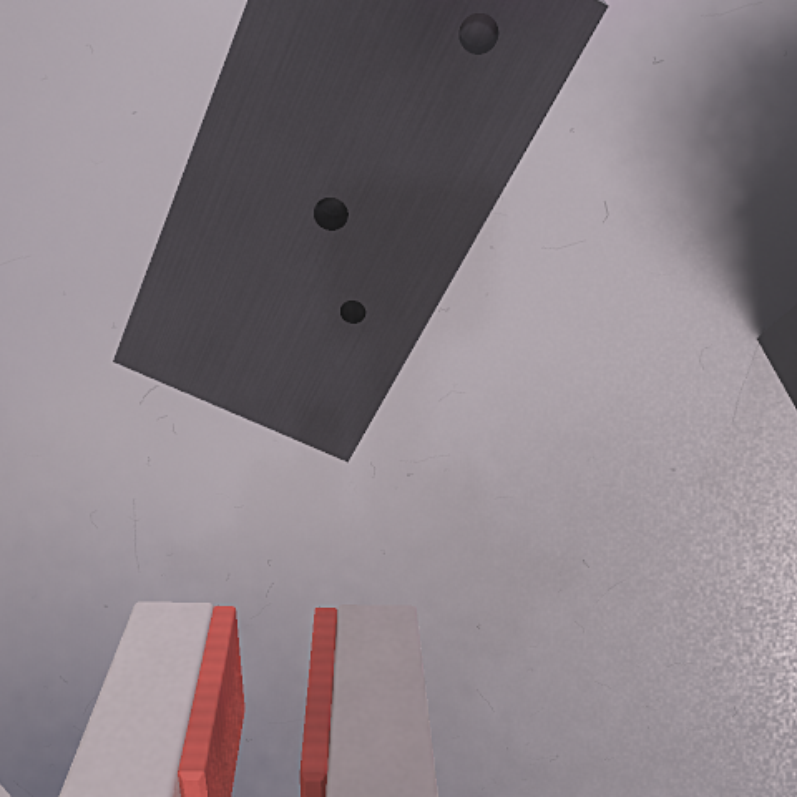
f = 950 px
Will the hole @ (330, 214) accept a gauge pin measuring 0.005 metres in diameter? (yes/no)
Yes
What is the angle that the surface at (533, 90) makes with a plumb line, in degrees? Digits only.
90
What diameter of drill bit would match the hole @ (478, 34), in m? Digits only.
0.009
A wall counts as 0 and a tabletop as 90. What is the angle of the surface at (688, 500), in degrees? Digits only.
90
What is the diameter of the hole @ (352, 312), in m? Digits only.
0.007
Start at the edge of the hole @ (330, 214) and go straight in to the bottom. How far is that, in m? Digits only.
0.011
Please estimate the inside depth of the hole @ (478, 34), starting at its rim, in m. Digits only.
0.009
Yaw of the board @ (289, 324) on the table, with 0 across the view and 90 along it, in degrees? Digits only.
64
